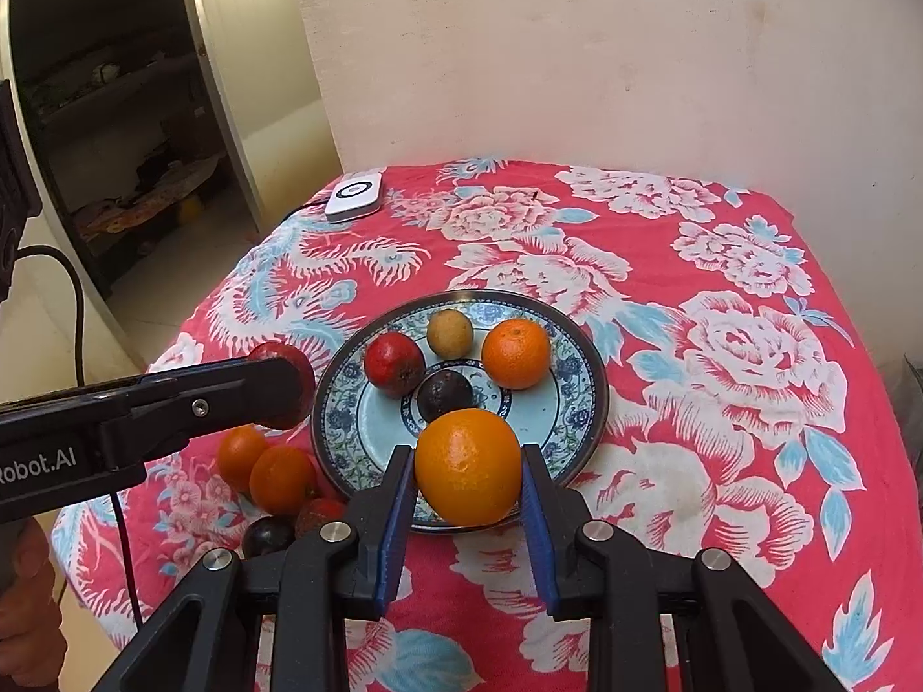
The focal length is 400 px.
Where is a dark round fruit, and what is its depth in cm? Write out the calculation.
Location: (446, 395)
Endpoints: (416, 403), (470, 384)
Apparent size = √((470 − 416)² + (403 − 384)²) = 57 px
Actual size ≈ 2.7 cm
Distance from the camera = focal length × actual size / apparent size = 400 × 2.7 / 57 = 18.9 cm
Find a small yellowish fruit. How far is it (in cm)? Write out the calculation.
Location: (449, 334)
Endpoints: (426, 334), (473, 334)
Apparent size = 473 − 426 = 47 px
Actual size ≈ 2.5 cm
Distance from the camera = focal length × actual size / apparent size = 400 × 2.5 / 47 = 21.3 cm
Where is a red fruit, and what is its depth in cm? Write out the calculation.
Location: (394, 365)
Endpoints: (373, 385), (415, 343)
Apparent size = √((415 − 373)² + (385 − 343)²) = 59 px
Actual size ≈ 3.0 cm
Distance from the camera = focal length × actual size / apparent size = 400 × 3.0 / 59 = 20.3 cm
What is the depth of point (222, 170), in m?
2.361
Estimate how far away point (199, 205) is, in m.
2.228
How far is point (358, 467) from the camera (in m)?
0.178
